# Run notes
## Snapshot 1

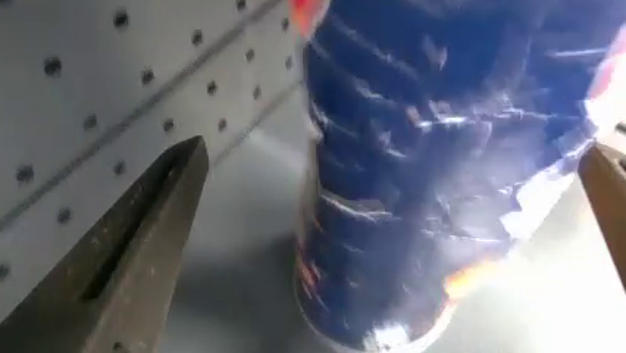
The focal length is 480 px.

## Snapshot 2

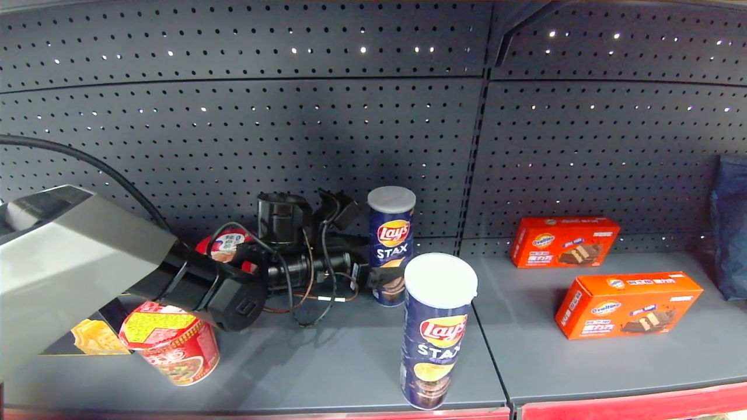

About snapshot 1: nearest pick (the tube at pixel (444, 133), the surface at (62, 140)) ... The tube at pixel (444, 133)
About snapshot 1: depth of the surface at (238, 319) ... 0.198m
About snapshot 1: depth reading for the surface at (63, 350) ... 0.073m
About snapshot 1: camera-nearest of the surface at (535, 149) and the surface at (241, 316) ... The surface at (535, 149)
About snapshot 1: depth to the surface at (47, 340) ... 0.075m
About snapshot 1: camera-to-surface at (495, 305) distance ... 0.200m
